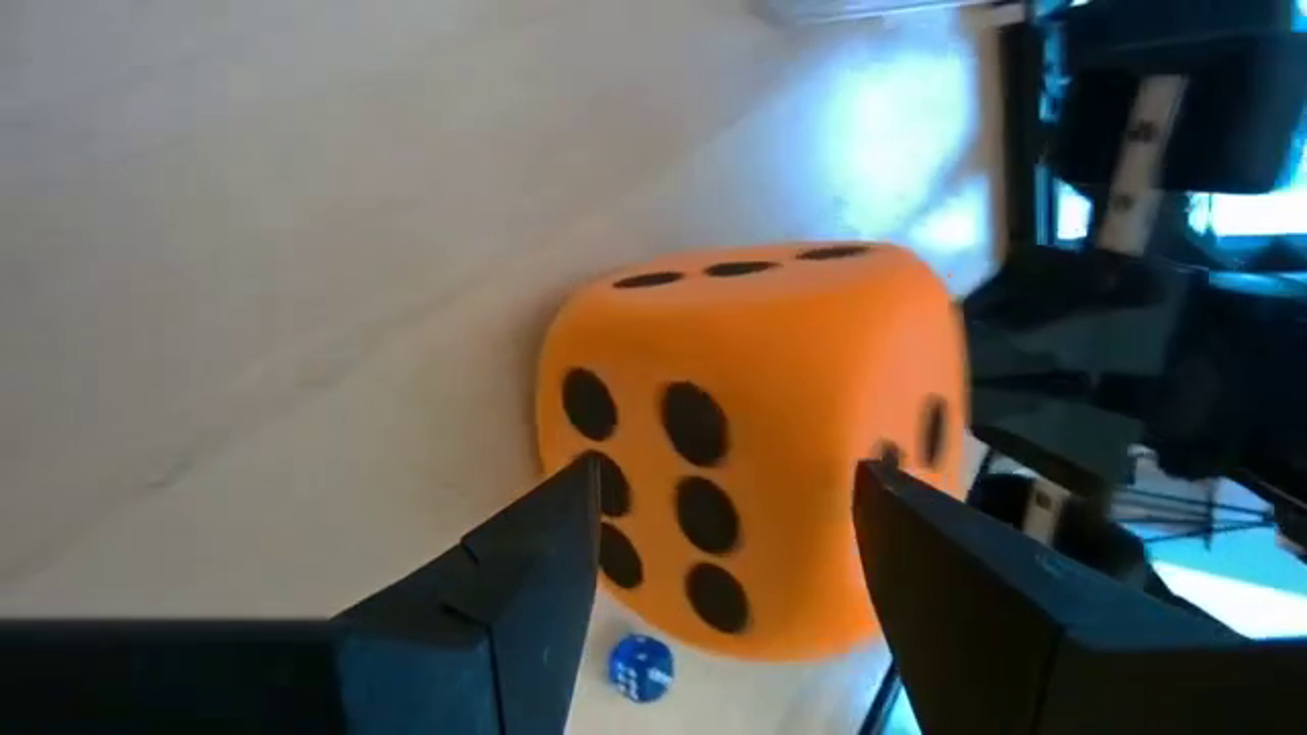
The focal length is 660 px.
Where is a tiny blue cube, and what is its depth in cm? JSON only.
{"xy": [642, 654], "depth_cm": 22.1}
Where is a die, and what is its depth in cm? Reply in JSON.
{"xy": [756, 366], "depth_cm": 12.9}
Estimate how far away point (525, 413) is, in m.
0.181
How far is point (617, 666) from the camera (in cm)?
21.9
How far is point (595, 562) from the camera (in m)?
0.098
